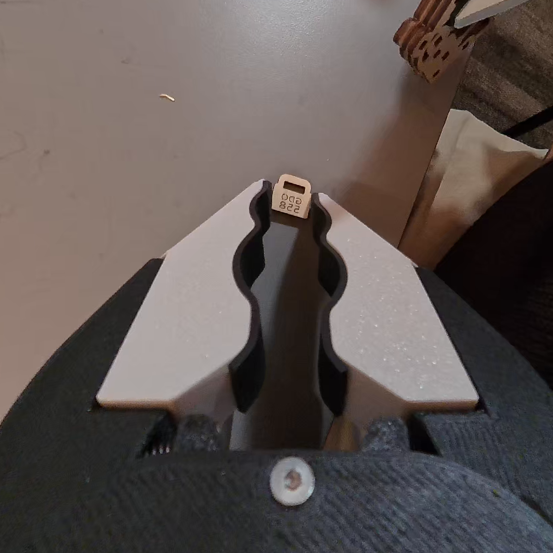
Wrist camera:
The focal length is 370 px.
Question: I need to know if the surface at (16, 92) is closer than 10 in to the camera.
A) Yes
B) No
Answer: A

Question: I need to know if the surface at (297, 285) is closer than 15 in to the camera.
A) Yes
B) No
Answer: A

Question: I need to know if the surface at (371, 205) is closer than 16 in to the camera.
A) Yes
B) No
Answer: A

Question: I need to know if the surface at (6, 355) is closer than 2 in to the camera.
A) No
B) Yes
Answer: A

